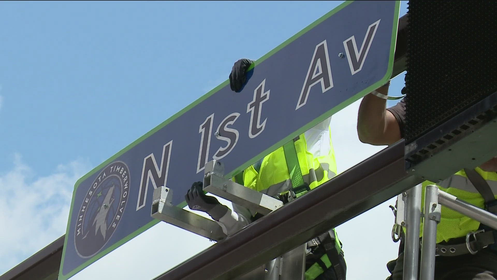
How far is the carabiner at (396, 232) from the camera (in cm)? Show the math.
Opposite edges: (397, 223), (395, 242)
Real span ≈ 8.4 cm
Apparent span = sqrt((397 - 395)^2 + (242 - 223)^2) = 19 px
Focal length ≈ 1530 px
Depth = focal length * real span / apparent span = 1530 * 8.4 / 19 = 676.4 cm
